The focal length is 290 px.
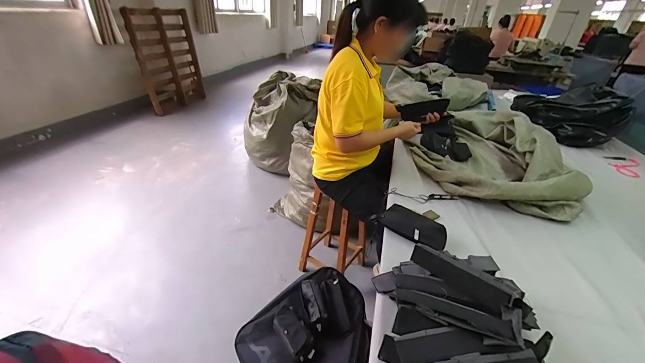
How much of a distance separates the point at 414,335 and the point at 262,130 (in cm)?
208.0

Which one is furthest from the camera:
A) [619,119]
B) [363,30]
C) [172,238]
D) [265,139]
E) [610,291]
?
[265,139]

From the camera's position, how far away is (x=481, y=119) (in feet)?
4.759

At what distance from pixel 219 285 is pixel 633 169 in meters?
2.042

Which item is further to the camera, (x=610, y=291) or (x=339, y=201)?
(x=339, y=201)

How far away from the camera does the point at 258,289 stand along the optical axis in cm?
150.9

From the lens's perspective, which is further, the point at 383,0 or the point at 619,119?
the point at 619,119

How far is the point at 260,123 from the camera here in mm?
2323

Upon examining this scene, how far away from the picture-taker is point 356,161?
112.3 centimetres

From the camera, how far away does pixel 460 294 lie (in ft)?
1.710

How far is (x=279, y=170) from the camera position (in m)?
2.398

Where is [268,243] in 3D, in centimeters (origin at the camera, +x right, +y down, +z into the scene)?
(-33.2, 38.3, 175.3)

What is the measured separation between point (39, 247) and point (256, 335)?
5.485ft

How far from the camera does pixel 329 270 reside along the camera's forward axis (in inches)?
42.06

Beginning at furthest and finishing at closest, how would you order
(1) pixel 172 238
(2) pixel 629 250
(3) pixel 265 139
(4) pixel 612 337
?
(3) pixel 265 139 > (1) pixel 172 238 > (2) pixel 629 250 > (4) pixel 612 337

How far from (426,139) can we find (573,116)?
0.808 m

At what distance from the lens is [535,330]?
49.9 cm

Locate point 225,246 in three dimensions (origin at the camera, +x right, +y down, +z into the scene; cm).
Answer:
(-58.8, 39.1, 173.0)

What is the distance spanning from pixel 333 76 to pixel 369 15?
0.872 ft

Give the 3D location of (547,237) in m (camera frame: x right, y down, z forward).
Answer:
(0.657, 0.164, 0.836)

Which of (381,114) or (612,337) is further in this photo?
(381,114)

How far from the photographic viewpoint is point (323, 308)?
92.1 cm

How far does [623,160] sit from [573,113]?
1.013 ft
